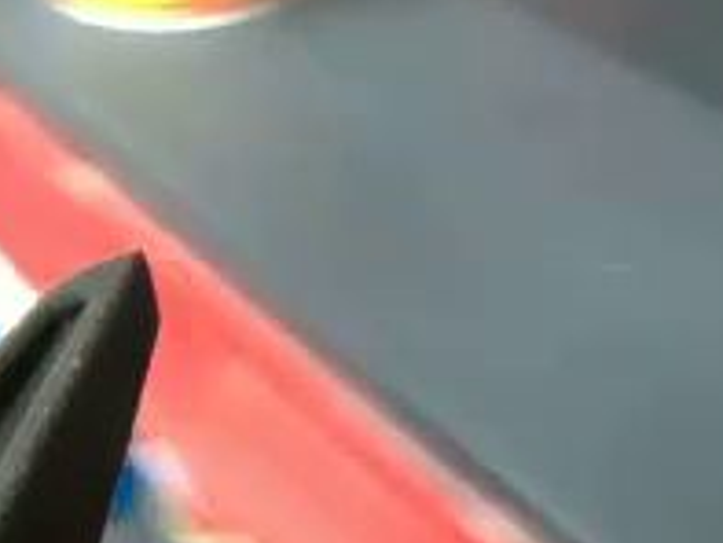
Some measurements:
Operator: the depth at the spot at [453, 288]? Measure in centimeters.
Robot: 24.4
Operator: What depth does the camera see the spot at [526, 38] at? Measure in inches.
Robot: 12.6
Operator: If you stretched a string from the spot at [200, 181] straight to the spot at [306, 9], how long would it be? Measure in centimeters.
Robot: 8.3
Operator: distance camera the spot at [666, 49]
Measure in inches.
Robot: 12.2
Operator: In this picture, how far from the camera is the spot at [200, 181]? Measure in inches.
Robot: 11.0
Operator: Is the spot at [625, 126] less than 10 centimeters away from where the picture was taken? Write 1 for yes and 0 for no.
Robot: 0
